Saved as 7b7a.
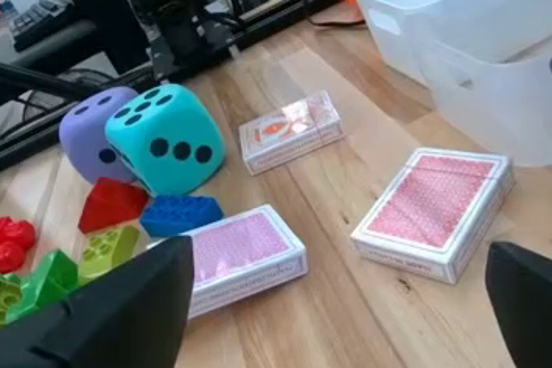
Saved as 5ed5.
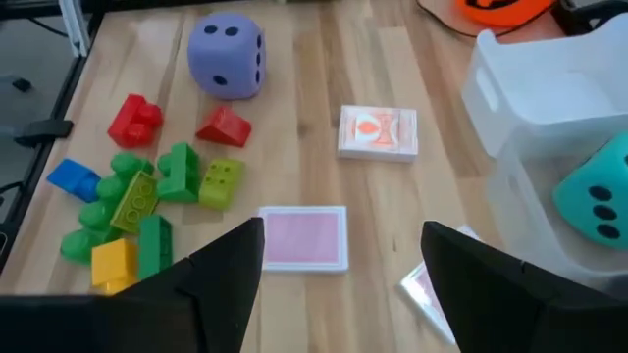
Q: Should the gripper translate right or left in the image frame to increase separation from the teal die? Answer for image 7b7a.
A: right
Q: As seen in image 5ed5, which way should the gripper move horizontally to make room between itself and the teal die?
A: left
